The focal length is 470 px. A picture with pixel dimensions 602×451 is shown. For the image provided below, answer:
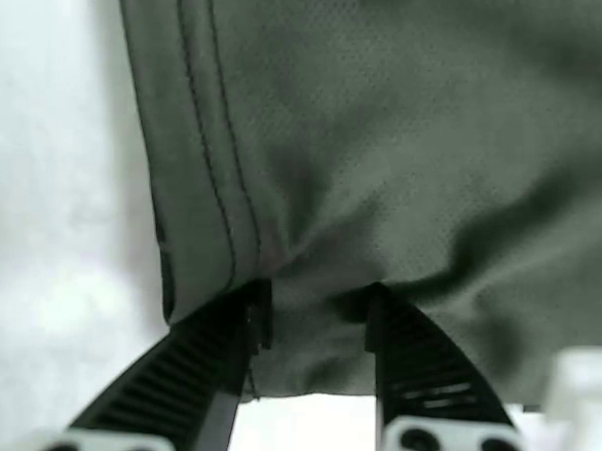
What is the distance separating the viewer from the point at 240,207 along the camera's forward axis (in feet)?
0.394

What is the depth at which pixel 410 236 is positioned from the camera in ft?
0.417

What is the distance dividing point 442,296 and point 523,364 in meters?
0.039

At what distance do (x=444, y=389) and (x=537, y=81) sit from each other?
3.04 inches

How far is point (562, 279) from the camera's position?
0.139 meters

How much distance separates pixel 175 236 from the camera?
0.118 meters

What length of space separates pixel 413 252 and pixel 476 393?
0.048 metres

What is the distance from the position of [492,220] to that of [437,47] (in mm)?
48

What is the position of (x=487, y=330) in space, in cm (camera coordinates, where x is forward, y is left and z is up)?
(14.5, -5.6, -3.2)

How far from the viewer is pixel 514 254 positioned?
12.9 cm

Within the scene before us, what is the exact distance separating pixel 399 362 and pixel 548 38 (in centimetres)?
8.2

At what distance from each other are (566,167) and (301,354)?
3.49 inches

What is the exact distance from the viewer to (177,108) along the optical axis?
0.106 metres

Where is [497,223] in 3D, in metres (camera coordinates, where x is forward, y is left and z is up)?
(0.129, -0.053, 0.001)

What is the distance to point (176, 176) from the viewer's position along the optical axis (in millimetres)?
112

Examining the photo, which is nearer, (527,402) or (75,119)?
(75,119)

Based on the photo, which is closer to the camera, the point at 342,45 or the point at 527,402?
the point at 342,45

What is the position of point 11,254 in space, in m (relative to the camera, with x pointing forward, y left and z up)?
(0.120, 0.076, -0.008)

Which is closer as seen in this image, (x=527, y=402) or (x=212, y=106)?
(x=212, y=106)

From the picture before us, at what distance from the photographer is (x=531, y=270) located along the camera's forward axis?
0.137m

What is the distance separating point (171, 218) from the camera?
0.116m
